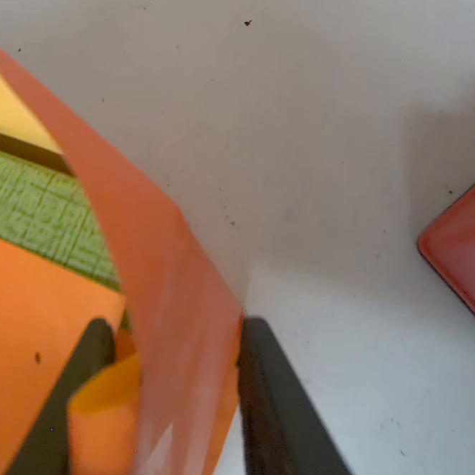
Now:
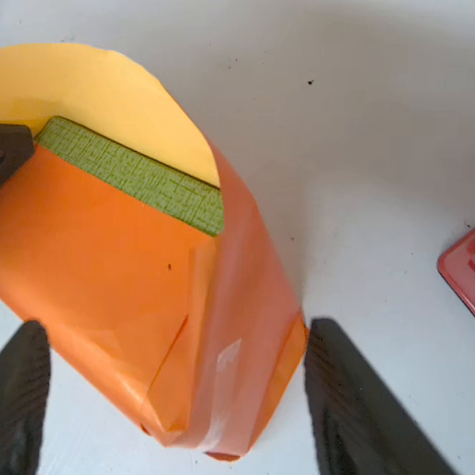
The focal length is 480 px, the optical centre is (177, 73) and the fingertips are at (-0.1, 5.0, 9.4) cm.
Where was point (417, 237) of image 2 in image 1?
[389, 211]
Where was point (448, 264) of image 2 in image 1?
[435, 244]
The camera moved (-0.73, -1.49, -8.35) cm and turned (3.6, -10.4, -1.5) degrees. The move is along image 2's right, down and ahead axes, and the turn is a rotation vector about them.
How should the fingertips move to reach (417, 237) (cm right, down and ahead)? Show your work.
In image 1: (389, 211)
Lens distortion: small
With the camera's turn undone = (389, 211) rotated by (-3.6, 10.4, 1.5) degrees = (505, 269)
Shift in x = 505 - 417 = 88 px
Pixels from centre = 505 - 177 = 328 px
Depth = (focal length * move right - pixels from centre * move ahead) / shift = (480 * (-0.73) - 328 * (-8.35)) / 88 = (-350.4 - (-2738.8)) / 88 = 2388.4 / 88 = 27.1 cm
Right of the camera: about 13.6 cm
Down from the camera: about 8.8 cm
From the fingertips = (right, down, depth) - fingertips = (13.6, 8.8, 27.1) - (-0.1, 5.0, 9.4) = (13.7, 3.8, 17.7) cm
Between the fingers? no
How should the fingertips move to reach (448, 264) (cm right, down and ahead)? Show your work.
In image 1: (435, 244)
Lens distortion: small
With the camera's turn undone = (435, 244) rotated by (-3.6, 10.4, 1.5) degrees = (565, 313)
Shift in x = 565 - 448 = 117 px
Pixels from centre = 565 - 177 = 388 px
Depth = (focal length * move right - pixels from centre * move ahead) / shift = (480 * (-0.73) - 388 * (-8.35)) / 117 = (-350.4 - (-3239.8)) / 117 = 2889.4 / 117 = 24.7 cm
Right of the camera: about 13.9 cm
Down from the camera: about 9.3 cm
From the fingertips = (right, down, depth) - fingertips = (13.9, 9.3, 24.7) - (-0.1, 5.0, 9.4) = (14.0, 4.3, 15.3) cm
Between the fingers? no
